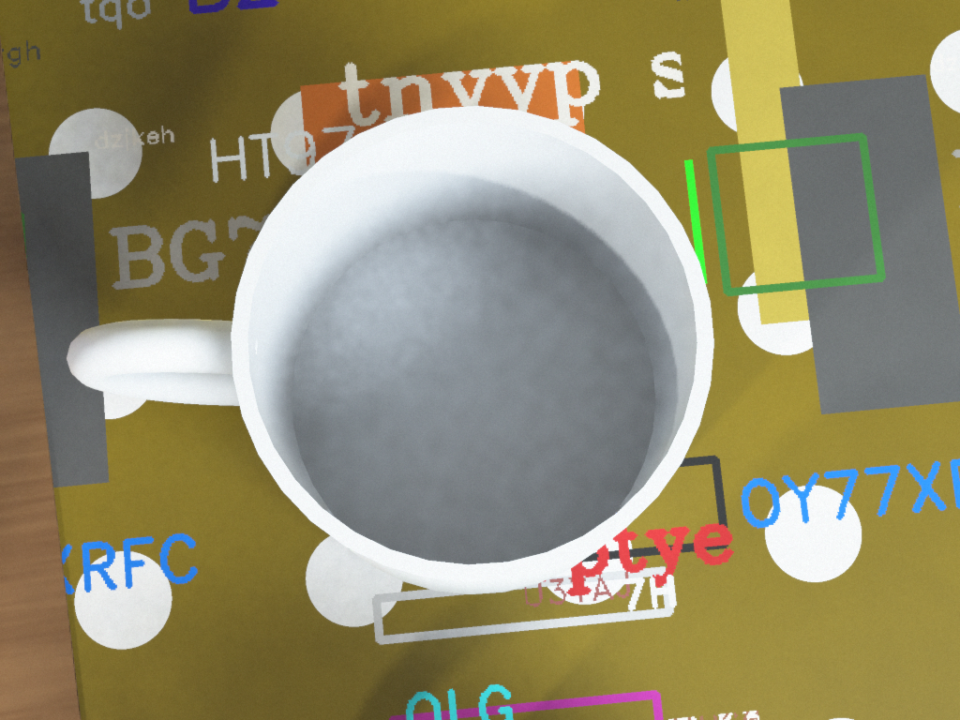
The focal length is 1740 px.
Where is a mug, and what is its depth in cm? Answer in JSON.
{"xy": [452, 348], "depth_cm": 38.5}
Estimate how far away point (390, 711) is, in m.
0.377
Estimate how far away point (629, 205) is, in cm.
32.6
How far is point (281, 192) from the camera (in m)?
0.395
